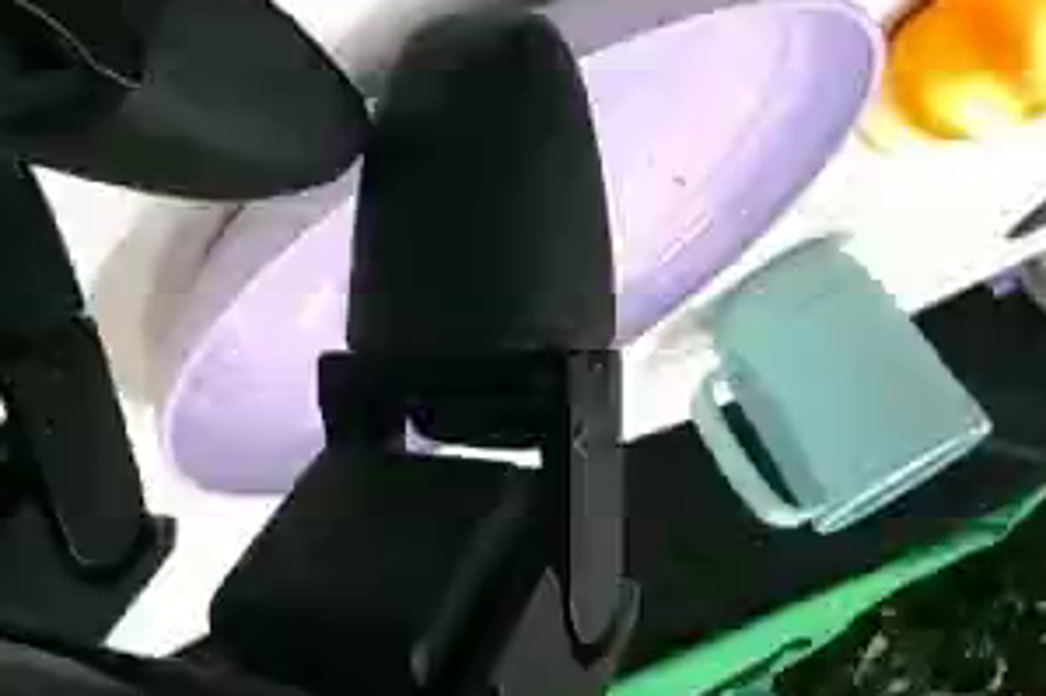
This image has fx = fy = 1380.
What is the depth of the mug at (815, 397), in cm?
53.3
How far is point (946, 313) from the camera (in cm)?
115.6
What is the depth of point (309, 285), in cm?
32.3
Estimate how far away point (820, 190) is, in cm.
47.9
